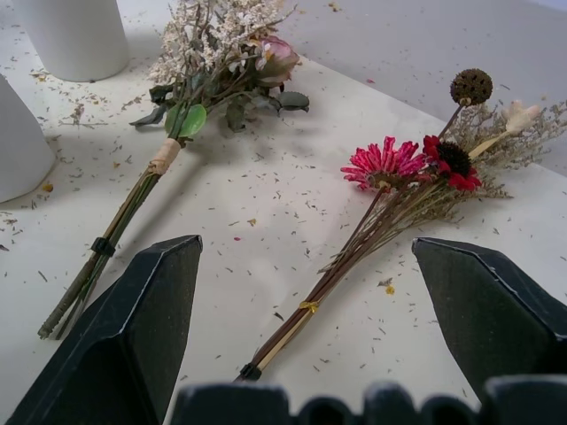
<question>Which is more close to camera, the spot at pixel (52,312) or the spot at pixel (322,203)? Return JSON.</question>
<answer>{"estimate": "spot at pixel (52,312)"}</answer>
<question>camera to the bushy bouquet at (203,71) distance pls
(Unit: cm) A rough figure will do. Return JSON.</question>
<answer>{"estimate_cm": 25}</answer>
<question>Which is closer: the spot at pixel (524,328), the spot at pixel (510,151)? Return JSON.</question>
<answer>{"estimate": "spot at pixel (524,328)"}</answer>
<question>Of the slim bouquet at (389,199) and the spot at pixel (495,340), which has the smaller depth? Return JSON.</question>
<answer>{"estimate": "spot at pixel (495,340)"}</answer>
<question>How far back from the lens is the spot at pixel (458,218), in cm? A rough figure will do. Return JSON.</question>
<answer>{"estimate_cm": 26}</answer>
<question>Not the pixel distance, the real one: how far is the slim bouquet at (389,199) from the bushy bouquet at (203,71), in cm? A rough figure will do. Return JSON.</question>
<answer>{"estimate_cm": 16}</answer>
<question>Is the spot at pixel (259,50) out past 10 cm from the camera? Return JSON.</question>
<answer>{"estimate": true}</answer>
